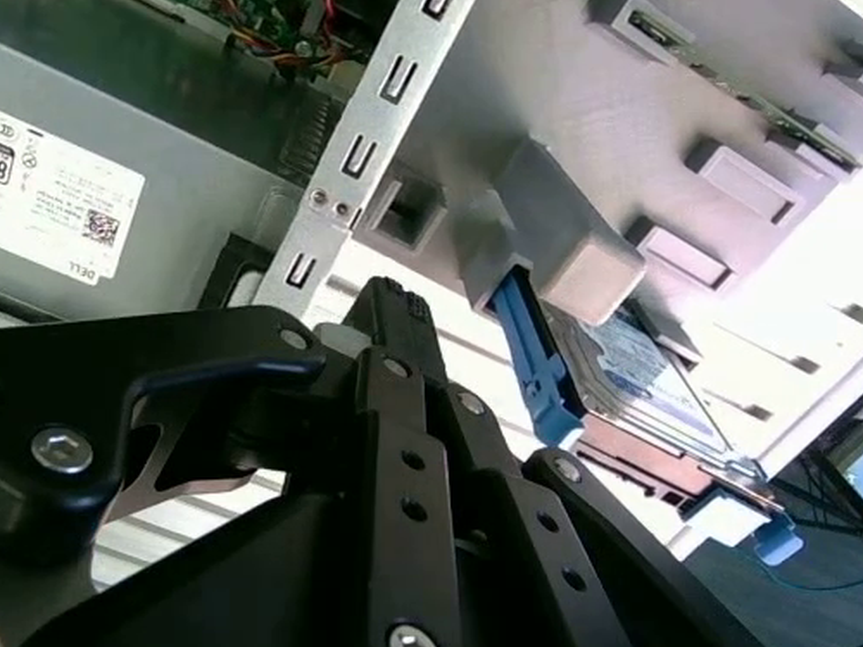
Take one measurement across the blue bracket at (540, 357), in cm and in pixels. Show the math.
True span ≈ 1.9 cm
Endpoints: (515, 368), (556, 351)
Apparent span = √((556 − 515)² + (368 − 351)²) = 44 px
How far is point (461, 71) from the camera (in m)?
0.327
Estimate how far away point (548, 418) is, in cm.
25.1
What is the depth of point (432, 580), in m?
0.074
